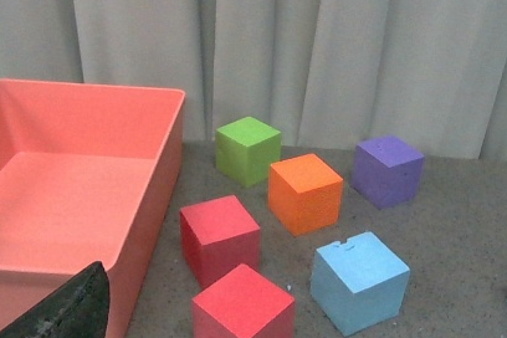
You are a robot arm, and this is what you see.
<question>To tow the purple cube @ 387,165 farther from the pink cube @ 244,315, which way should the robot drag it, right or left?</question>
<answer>right</answer>
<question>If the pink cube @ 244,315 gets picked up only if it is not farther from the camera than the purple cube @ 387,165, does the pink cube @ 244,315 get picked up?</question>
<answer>yes</answer>
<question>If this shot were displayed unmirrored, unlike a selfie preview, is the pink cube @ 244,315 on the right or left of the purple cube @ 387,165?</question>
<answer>left</answer>
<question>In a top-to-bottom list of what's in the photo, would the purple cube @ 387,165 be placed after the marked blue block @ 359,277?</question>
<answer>no</answer>
